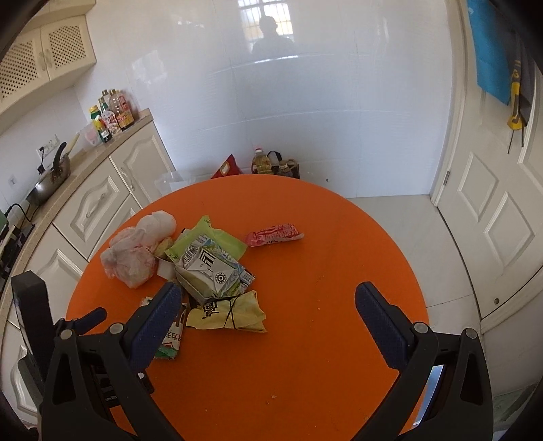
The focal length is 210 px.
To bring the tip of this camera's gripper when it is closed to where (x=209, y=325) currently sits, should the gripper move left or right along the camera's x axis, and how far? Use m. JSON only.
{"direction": "left", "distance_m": 0.057}

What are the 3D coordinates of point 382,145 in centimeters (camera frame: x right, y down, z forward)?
(67.6, -45.5, 101.7)

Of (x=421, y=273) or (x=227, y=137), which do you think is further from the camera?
(x=227, y=137)

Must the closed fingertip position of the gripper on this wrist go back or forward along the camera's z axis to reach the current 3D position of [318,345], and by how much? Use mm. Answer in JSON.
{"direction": "forward", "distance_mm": 49}

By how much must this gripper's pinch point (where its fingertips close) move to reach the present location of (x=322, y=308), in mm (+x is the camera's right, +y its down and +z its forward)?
(59, 53, 75)

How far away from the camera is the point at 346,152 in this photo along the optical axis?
1.098 metres

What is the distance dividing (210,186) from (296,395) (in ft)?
1.243

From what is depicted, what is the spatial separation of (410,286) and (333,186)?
116.4 centimetres

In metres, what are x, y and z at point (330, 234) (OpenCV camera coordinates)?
(0.085, 0.015, 0.269)

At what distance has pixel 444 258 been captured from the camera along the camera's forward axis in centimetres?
87.1

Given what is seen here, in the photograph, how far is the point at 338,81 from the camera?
2.652 ft

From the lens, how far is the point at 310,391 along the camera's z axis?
5.72 inches

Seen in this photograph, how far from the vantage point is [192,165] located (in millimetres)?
1259

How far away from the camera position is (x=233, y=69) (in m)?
0.815

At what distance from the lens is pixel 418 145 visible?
3.159 ft

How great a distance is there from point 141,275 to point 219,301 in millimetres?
132

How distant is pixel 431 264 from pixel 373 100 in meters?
0.933

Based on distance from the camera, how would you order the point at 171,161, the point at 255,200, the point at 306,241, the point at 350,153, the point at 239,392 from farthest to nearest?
the point at 171,161
the point at 350,153
the point at 255,200
the point at 306,241
the point at 239,392

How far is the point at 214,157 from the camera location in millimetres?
1209

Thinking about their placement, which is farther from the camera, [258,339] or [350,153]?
[350,153]

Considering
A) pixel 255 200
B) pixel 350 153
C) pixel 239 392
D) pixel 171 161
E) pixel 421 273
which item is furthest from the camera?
pixel 171 161

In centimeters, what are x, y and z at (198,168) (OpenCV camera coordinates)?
(-43.5, -35.8, 127.2)

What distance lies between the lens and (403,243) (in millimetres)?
1010

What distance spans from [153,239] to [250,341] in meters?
0.209

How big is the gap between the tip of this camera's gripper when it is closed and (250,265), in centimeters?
13.1

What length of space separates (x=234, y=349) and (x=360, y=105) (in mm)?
1141

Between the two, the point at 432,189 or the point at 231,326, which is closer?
the point at 231,326
